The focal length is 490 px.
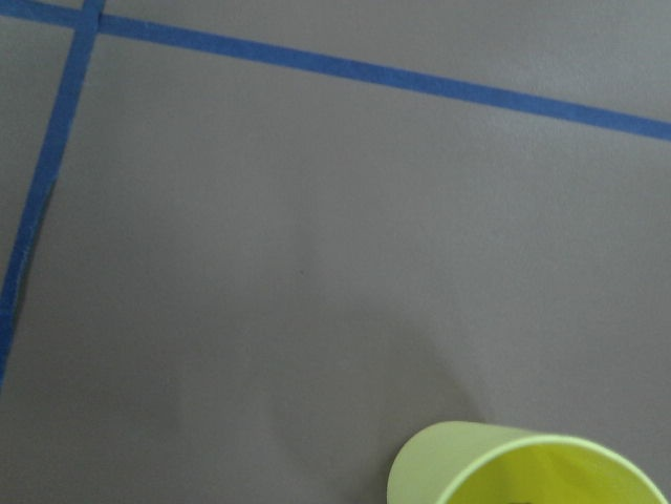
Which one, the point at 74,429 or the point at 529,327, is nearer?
the point at 74,429

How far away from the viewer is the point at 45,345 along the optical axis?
20.1cm

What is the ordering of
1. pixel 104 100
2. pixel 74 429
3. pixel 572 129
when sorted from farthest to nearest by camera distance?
pixel 572 129
pixel 104 100
pixel 74 429

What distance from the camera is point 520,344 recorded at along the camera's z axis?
220mm

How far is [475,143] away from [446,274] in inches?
2.57

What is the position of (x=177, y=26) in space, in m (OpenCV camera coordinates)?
(-0.074, -0.107, 0.228)

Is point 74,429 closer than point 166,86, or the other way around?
point 74,429

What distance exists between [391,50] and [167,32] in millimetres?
106

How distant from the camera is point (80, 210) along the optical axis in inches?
8.28

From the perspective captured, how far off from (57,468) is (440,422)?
158mm

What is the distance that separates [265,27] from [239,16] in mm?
14

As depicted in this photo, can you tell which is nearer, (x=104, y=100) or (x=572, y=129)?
(x=104, y=100)

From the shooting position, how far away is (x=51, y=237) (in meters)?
0.207

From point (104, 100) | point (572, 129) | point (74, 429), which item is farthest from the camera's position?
point (572, 129)

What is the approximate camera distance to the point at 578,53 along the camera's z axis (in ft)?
0.807

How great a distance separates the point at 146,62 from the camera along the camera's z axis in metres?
0.224

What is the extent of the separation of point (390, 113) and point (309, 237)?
71 mm

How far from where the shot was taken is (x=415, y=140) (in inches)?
9.07

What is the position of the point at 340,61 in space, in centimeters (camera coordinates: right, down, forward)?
(0.2, -9.2, 23.3)

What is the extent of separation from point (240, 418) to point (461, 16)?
21.7cm

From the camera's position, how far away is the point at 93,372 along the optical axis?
0.660 feet

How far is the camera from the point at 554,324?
22.3 centimetres

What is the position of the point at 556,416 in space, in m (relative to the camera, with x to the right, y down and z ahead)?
(0.098, 0.072, 0.217)
